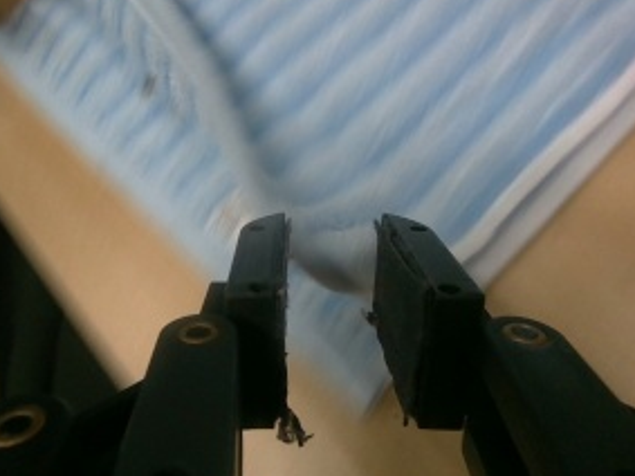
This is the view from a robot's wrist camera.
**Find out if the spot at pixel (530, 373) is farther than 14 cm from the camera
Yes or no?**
no

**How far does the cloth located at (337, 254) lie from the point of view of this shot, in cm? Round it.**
15 cm

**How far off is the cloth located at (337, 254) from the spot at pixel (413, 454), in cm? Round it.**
6 cm

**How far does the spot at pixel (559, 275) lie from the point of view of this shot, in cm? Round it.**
15 cm

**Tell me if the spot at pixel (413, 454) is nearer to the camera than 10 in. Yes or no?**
yes

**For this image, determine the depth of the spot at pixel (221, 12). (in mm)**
210 mm

